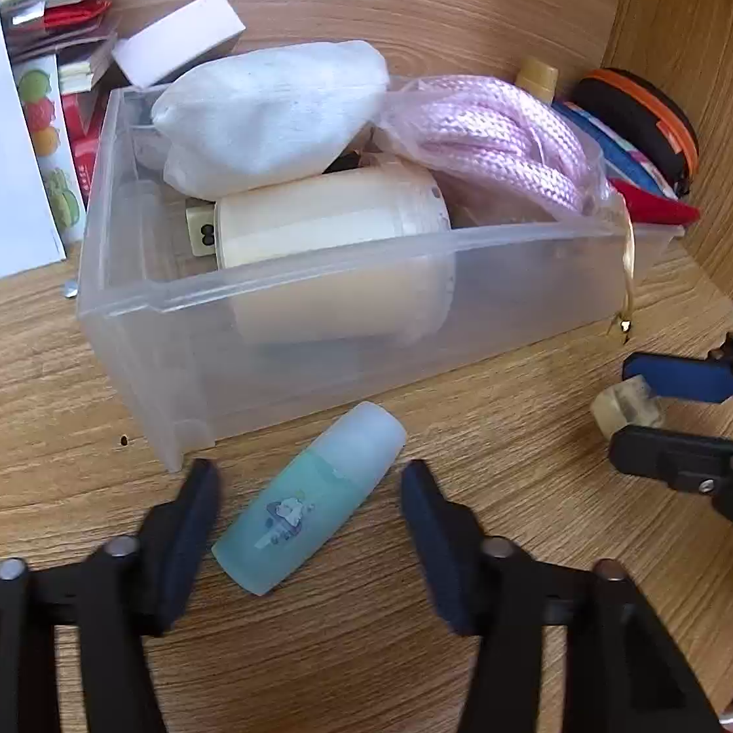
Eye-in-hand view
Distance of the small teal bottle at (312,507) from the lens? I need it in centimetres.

10.8 centimetres

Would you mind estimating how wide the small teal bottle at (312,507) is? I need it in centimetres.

2.4 centimetres

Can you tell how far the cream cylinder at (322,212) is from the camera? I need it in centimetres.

10.7 centimetres

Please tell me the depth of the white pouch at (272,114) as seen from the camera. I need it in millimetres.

87 millimetres

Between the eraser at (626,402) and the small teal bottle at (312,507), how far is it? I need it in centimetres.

11.4 centimetres

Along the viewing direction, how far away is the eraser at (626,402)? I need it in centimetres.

11.0 centimetres

